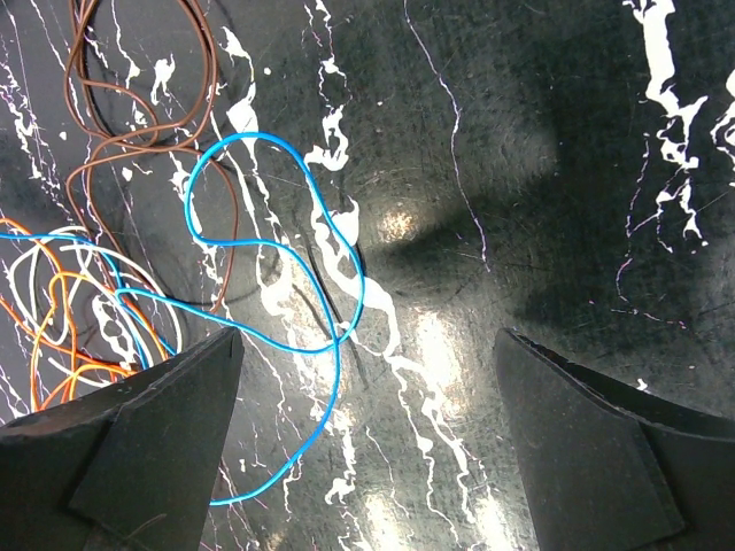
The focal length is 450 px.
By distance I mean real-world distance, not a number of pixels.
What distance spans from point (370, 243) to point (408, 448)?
0.302 ft

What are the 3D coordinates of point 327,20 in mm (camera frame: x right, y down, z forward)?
(-16, -93, 160)

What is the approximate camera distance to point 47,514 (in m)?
0.061

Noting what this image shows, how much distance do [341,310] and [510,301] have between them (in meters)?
0.070

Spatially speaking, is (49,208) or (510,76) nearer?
(510,76)

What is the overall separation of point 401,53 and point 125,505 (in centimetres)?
14.8

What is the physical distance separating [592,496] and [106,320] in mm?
270

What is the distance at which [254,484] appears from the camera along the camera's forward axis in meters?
0.250

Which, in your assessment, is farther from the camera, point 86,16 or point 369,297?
point 86,16

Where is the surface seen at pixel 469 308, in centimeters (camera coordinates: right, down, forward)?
(3.6, 1.0, 16.7)

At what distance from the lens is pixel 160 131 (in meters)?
0.207

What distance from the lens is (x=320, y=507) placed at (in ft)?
0.761

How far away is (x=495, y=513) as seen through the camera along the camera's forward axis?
0.188m

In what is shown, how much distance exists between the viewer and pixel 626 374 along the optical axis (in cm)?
15.0

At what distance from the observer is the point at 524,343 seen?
0.408 ft

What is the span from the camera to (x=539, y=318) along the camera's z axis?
15.8 centimetres

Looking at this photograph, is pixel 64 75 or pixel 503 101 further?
pixel 64 75
